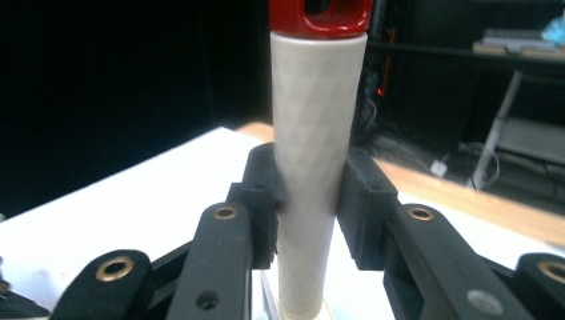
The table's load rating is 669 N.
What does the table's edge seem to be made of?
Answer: Wood
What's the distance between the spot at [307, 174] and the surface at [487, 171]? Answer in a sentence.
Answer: The estimated distance from the surface at [487, 171] to the spot at [307, 174] is 1.68m.
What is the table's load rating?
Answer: The table's load rating is 669 N.
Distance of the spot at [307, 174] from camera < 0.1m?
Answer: Yep
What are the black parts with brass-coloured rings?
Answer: The gripper's fingers
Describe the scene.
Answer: A black gripper is closed around an upright white cylinder with a faceted texture and a glossy red top. Behind it is a white tabletop with a wood-coloured edge. The background is dark, with shelving and some cables on the right.
